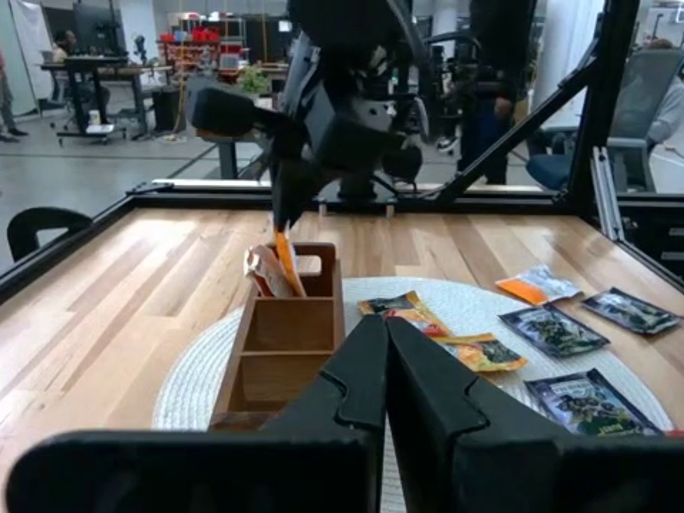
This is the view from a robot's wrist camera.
Looking through the camera, the point at (659, 124) is about 155.5 centimeters away.
The distance from the camera to the point at (577, 335) is 40.9 centimeters.
The Euclidean distance from the point at (577, 335) to the point at (143, 126) measures 439.9 centimeters.
Measured from the camera, the farther of the point at (195, 307) and the point at (143, 126) is the point at (143, 126).
The depth of the point at (582, 128) is 68.9 centimeters.
The point at (33, 60) and the point at (583, 267) differ in depth, and the closer of them is the point at (583, 267).
The straight-line distance between the point at (659, 124) and the point at (195, 307) is 172.3 centimeters.
